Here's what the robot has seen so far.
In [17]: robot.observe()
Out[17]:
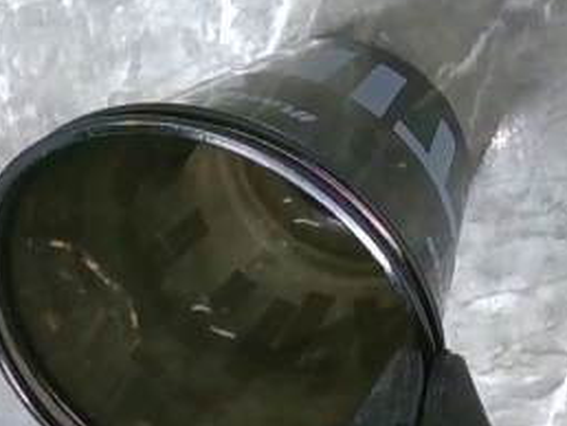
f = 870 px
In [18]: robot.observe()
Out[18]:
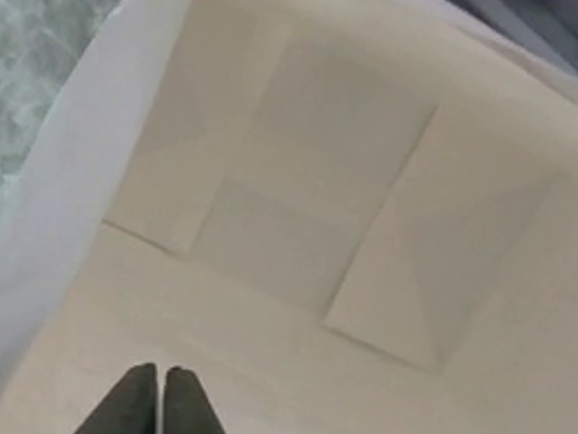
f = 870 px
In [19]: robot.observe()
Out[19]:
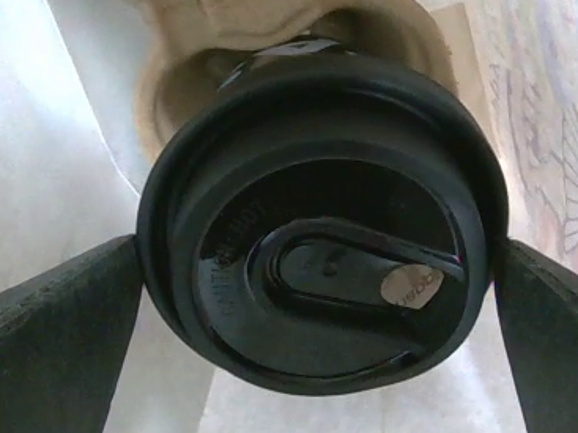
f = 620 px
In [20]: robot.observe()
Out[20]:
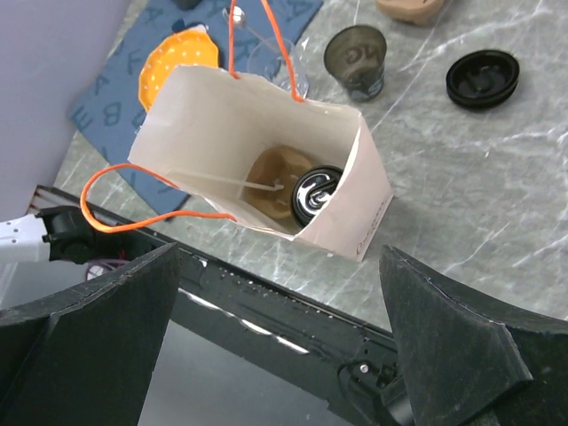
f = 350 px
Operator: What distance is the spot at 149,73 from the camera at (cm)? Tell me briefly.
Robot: 74.1 cm, roughly.
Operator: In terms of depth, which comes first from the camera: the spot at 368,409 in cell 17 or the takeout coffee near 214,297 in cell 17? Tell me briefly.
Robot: Going with the spot at 368,409 in cell 17.
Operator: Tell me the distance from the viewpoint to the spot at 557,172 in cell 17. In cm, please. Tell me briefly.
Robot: 22.6 cm or so.
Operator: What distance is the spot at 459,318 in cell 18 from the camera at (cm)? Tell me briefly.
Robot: It's roughly 42.3 cm from the lens.
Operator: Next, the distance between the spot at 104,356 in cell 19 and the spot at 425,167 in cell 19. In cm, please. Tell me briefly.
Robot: It's about 7.7 cm.
